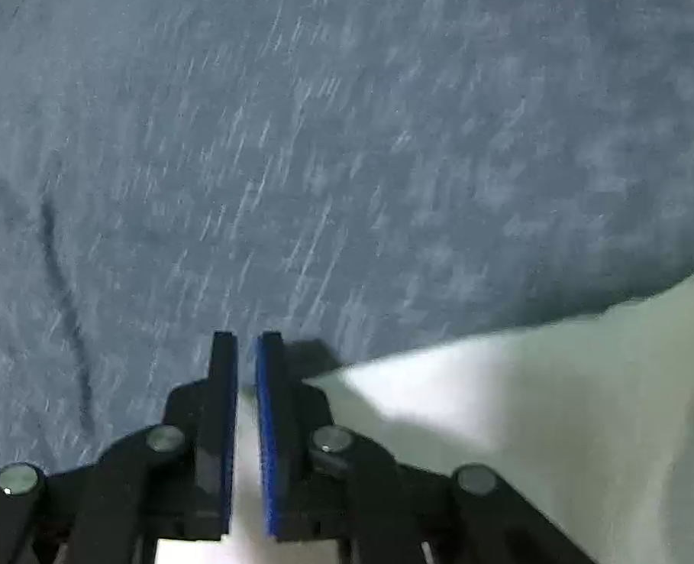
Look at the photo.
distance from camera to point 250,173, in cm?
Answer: Maybe 16.7 centimetres.
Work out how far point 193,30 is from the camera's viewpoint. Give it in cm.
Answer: About 21.4 centimetres from the camera.
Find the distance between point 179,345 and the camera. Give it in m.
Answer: Looks like 0.155 metres.
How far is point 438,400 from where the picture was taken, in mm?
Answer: Somewhere near 114 millimetres.
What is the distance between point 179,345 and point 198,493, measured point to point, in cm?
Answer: approx 8.9 centimetres
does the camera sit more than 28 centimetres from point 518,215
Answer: no
